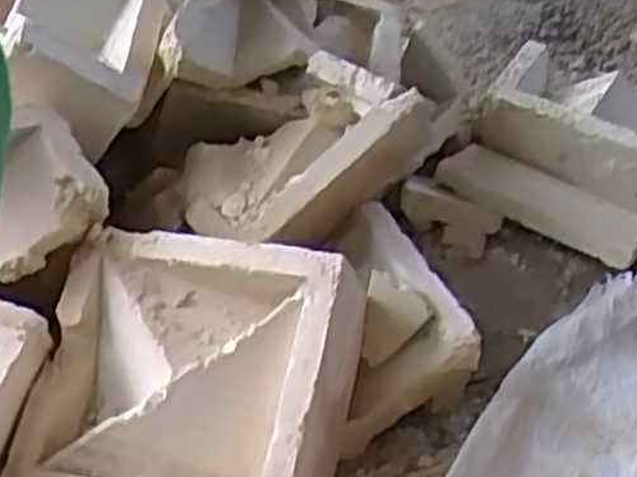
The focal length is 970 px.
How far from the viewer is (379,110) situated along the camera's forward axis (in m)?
0.760

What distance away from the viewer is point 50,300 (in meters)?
0.694

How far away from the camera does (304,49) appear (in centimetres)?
80.3

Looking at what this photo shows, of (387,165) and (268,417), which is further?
(387,165)

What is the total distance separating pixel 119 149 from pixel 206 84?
0.130m

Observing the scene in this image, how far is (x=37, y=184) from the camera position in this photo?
0.671 meters

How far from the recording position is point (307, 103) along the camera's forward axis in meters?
0.802

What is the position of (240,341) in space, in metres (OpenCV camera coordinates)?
(-0.052, 0.069, 0.651)

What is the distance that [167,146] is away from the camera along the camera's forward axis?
861mm

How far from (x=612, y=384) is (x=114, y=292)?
1.282 feet

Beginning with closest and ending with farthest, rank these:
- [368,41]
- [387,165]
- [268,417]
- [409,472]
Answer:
1. [268,417]
2. [409,472]
3. [387,165]
4. [368,41]

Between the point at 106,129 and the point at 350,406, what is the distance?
0.280m

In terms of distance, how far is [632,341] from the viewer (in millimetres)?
795

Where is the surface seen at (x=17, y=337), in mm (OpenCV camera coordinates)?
(-197, 65, 636)

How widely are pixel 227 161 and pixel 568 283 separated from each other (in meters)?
0.336

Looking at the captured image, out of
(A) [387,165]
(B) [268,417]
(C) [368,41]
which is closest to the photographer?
(B) [268,417]

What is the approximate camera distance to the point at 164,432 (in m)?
0.645

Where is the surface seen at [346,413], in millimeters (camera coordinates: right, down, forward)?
(20, 126, 694)

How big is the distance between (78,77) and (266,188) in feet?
0.543

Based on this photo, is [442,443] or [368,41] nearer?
[442,443]

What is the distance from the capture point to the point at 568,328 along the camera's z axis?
791mm

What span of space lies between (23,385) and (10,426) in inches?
1.10

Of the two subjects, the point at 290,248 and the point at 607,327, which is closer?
the point at 290,248
